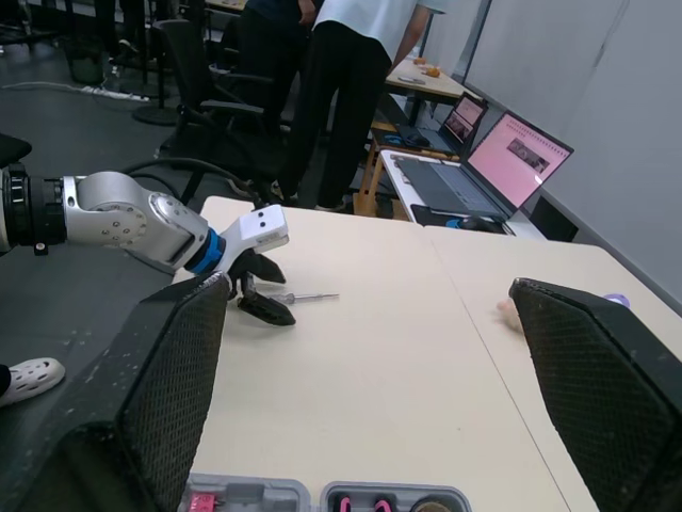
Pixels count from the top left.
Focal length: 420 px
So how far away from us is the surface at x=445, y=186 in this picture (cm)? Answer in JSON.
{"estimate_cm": 117.4}
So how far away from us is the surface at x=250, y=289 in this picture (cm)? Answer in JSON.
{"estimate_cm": 45.5}
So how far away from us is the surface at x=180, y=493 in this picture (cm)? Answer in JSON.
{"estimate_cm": 7.1}
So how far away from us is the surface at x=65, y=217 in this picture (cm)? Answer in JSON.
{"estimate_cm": 33.8}
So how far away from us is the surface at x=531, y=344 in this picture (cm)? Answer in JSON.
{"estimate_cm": 9.6}
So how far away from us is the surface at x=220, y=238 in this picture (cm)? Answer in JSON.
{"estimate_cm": 45.0}
